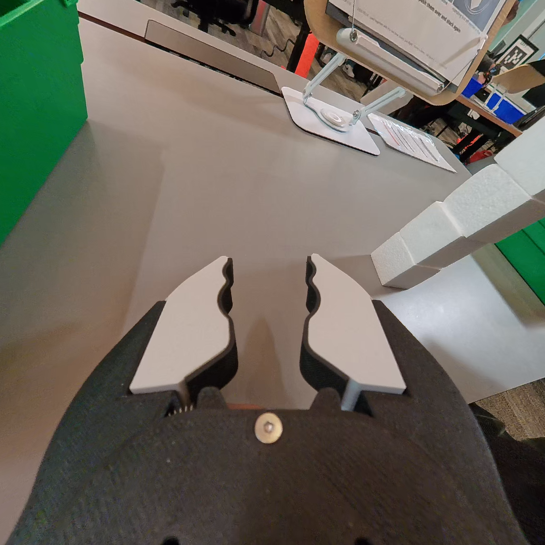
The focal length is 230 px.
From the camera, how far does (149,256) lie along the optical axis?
192mm

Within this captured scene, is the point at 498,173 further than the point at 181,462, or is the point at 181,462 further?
the point at 498,173

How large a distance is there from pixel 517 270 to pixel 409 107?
2.46 m

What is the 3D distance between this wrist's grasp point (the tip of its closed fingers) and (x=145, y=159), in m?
0.20

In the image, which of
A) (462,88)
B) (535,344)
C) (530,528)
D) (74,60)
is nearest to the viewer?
(530,528)

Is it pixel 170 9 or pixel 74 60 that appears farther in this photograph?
pixel 170 9

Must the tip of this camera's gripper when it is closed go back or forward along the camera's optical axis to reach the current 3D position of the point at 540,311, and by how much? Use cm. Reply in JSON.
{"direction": "forward", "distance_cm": 27.5}

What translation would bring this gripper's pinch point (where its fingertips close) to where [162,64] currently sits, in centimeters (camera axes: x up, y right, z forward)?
(31.7, -17.1, 21.5)

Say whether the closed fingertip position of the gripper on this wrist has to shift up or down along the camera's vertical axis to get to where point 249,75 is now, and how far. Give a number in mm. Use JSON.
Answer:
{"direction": "up", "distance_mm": 393}

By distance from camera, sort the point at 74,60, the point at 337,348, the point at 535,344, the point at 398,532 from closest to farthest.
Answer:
the point at 398,532 → the point at 337,348 → the point at 74,60 → the point at 535,344

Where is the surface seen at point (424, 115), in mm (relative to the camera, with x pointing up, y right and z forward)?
(1588, 1537, 2307)

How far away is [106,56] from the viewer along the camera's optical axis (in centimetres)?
31.4

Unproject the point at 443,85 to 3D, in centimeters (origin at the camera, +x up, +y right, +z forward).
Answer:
(31.8, 29.1, 38.9)

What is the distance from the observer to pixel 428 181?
1.819ft

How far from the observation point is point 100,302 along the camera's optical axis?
0.16m

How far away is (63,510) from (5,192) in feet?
0.63

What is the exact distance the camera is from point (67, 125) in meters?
0.20

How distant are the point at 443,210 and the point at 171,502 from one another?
28.5 cm

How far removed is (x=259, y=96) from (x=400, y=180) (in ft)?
1.10

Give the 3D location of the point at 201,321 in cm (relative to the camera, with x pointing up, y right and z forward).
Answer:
(-1.7, -2.5, 8.2)

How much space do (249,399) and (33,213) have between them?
0.706ft

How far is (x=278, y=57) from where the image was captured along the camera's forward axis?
2939mm

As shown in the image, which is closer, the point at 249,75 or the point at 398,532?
the point at 398,532

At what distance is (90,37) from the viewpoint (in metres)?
0.32

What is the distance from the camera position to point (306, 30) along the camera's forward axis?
153.1cm

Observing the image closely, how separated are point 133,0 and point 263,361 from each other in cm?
70.2

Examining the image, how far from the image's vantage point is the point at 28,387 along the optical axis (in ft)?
0.41
